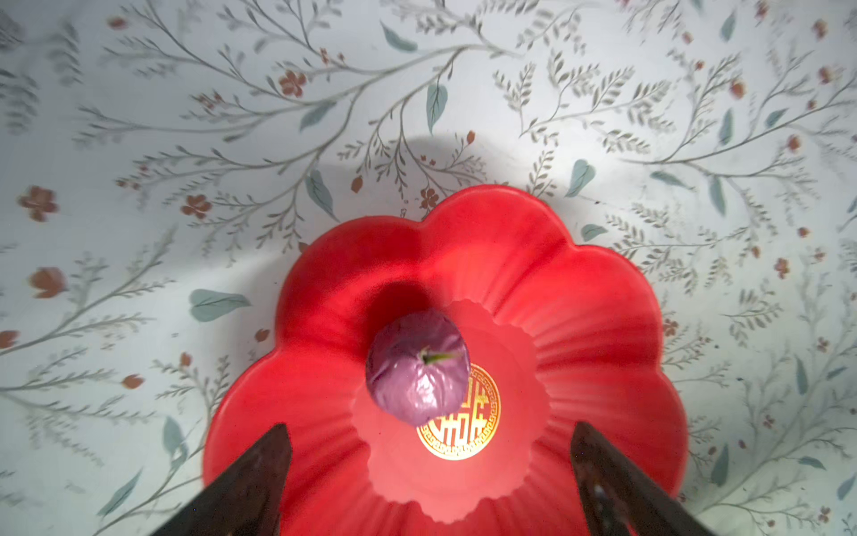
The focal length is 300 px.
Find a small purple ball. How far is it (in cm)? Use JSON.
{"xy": [418, 366], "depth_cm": 14.2}
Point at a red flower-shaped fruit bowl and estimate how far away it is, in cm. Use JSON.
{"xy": [603, 325], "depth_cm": 19.0}
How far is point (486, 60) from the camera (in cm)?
21.3
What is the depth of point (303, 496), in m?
0.160
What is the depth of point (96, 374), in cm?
16.4
